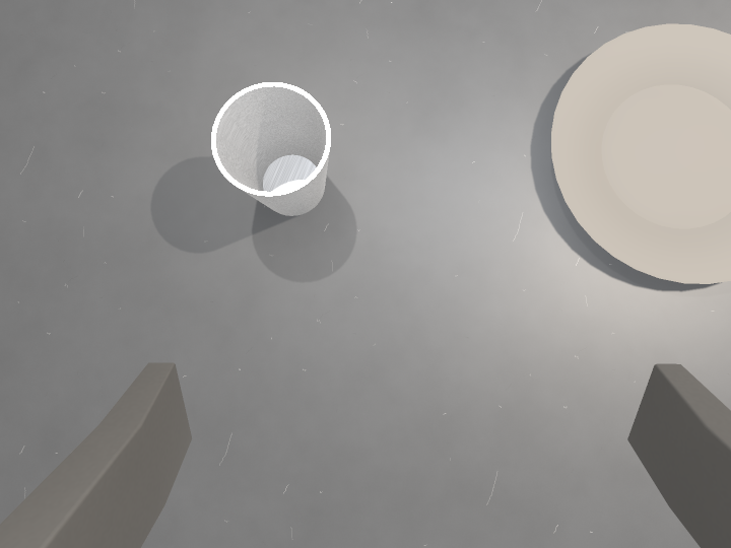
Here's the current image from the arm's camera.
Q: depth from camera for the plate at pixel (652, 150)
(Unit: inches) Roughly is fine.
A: 16
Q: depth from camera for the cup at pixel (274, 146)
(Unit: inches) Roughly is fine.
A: 15
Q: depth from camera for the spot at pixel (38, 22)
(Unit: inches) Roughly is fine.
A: 17
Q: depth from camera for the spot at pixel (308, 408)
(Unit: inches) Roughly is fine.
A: 15
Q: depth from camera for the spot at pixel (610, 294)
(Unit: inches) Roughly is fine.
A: 15
